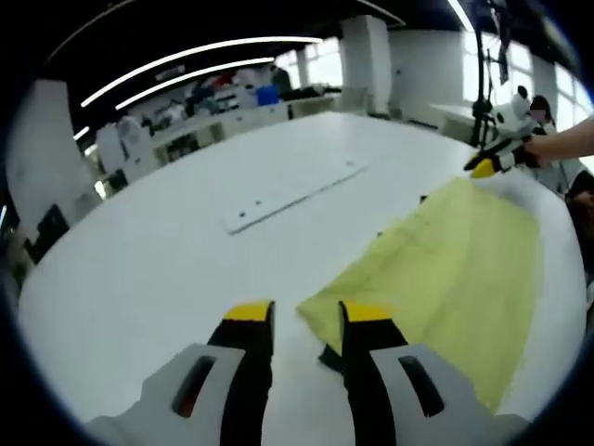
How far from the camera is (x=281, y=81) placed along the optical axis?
3.54 meters

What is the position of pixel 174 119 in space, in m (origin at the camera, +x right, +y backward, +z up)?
(-3.330, -3.764, 2.541)

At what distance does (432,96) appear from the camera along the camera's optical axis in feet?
9.30

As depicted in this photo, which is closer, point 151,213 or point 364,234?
point 364,234

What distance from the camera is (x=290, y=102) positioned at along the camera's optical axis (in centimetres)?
202.6

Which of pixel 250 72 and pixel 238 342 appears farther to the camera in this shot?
pixel 250 72

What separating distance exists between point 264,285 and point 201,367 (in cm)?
13.8

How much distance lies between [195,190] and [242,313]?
373mm

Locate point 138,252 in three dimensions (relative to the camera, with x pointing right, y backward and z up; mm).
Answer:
(-276, -237, -55)

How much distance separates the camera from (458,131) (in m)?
1.33

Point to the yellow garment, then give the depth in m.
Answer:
(445, 269), 0.159 m

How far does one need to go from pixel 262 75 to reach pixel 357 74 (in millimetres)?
3255

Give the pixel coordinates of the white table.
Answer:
[167, 269]

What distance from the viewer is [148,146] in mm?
1338

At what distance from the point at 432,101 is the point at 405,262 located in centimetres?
447.3

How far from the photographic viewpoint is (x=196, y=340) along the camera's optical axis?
135 millimetres

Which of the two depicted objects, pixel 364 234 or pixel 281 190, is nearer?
pixel 364 234

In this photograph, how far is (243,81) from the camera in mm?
4605

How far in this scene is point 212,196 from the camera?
344 mm
